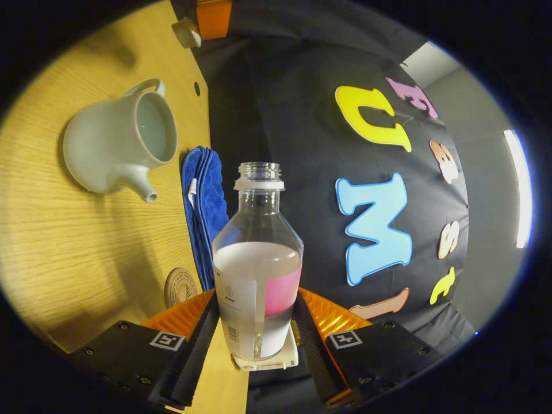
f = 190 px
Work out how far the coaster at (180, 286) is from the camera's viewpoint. about 184mm
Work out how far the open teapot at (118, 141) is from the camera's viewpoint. about 64mm
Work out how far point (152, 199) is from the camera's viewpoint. about 86mm
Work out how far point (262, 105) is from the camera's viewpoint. about 536mm
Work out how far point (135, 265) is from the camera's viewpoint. about 122mm
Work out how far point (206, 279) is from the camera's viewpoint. about 266mm
